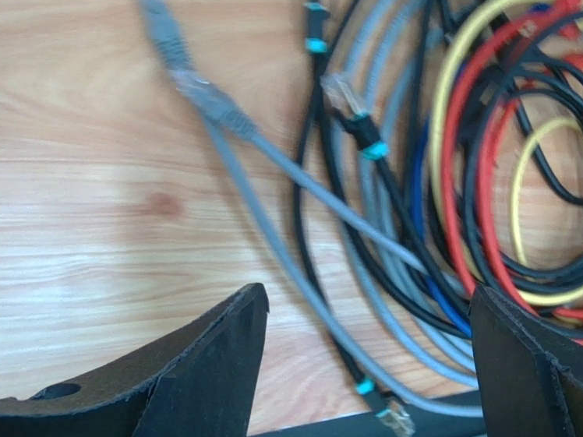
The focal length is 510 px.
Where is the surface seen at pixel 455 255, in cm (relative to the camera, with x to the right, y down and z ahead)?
(8.3, 1.9, 24.7)

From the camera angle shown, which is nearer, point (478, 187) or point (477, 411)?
point (478, 187)

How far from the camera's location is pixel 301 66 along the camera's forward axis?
10.60 inches

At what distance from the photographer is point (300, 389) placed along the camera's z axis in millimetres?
262

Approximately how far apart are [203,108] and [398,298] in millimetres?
136

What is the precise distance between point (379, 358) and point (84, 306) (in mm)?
149

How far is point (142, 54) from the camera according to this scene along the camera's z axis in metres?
0.248

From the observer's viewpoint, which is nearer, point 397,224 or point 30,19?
point 30,19

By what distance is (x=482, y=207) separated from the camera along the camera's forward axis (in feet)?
0.822

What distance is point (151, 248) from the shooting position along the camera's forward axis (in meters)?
0.245

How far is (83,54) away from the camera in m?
0.241

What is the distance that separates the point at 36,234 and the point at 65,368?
59 millimetres

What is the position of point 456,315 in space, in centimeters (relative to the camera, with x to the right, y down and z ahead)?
(8.8, 5.2, 26.0)

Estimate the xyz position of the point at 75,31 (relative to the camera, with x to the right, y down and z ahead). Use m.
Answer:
(-0.093, -0.082, 0.241)

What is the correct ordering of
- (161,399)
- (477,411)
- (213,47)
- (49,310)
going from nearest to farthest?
1. (161,399)
2. (49,310)
3. (213,47)
4. (477,411)

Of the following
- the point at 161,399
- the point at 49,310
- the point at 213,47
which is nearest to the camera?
the point at 161,399

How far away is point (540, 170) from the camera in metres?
0.311

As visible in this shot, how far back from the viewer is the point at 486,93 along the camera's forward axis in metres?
0.277

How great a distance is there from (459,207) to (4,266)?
0.209 meters

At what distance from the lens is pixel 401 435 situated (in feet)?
0.869

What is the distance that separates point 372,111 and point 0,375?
0.213 m

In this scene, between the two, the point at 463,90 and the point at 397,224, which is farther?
the point at 397,224

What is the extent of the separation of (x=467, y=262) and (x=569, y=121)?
132mm
